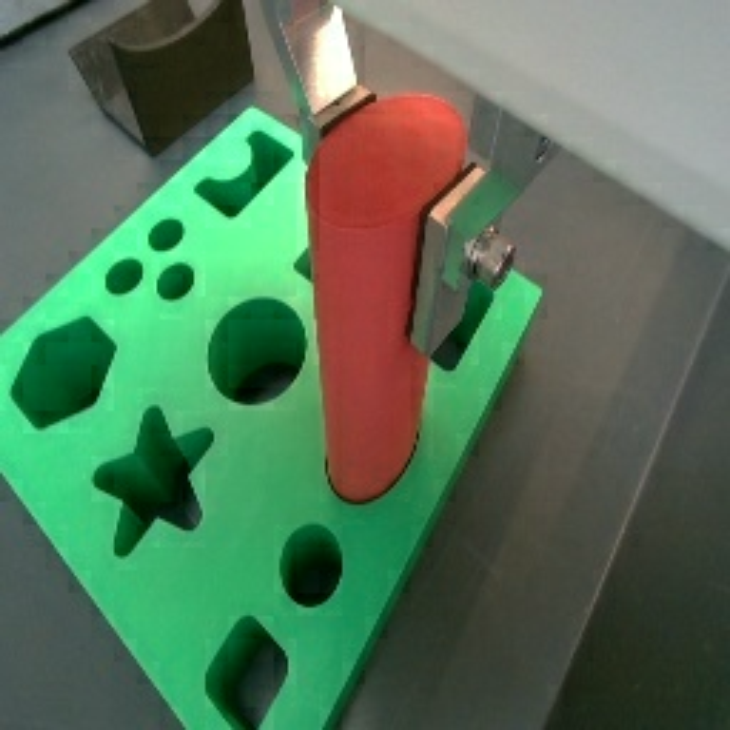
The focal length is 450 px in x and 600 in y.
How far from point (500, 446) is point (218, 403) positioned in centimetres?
16.1

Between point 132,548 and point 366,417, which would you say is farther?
point 132,548

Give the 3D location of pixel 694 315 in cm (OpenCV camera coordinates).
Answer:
(23.2, -2.7, 30.4)

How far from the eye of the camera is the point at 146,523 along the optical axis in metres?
0.24

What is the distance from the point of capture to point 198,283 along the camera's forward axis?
255 millimetres

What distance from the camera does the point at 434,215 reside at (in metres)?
0.11

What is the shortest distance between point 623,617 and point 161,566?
0.21 metres

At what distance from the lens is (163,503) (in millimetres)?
244

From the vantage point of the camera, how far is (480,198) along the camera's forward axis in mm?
109

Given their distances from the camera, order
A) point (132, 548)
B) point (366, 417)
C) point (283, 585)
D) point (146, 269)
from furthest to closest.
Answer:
point (146, 269) > point (132, 548) > point (283, 585) > point (366, 417)

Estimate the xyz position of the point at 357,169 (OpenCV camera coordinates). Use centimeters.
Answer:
(0.0, -3.9, 11.8)

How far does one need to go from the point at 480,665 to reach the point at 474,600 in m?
0.02

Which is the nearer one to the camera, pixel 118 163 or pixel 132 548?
pixel 132 548

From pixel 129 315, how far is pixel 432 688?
215 millimetres

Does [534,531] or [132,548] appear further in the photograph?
[534,531]

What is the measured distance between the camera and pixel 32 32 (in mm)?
471

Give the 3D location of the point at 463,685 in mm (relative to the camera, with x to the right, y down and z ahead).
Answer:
(51, 114, 212)

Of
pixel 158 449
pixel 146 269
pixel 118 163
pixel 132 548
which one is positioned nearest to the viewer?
pixel 132 548

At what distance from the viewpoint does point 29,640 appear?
0.22 meters

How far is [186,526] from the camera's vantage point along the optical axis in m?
0.24

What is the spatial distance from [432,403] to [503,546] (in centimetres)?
7.5

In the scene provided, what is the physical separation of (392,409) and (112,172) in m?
0.34

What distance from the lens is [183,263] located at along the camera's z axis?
10.32 inches
